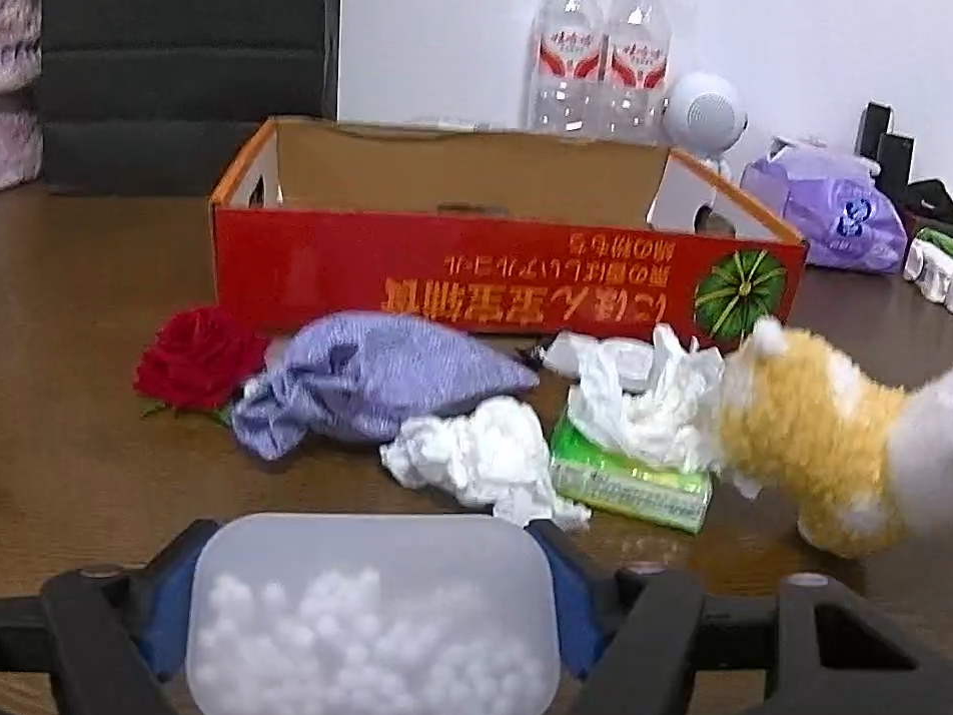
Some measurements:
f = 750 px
At what distance from the camera does the purple cloth pouch near (348, 378) appear? A rough figure will do. Tell me briefly.
Answer:
262 mm or so.
How far off is the green tissue pack from whoever took this picture? A rough figure will do. Answer in a sentence.
Answer:
I'd estimate 260 mm.
In the real world, how wide is the purple cloth pouch near (348, 378)? A rough figure will do. Tell me briefly.
Answer:
52 mm or so.
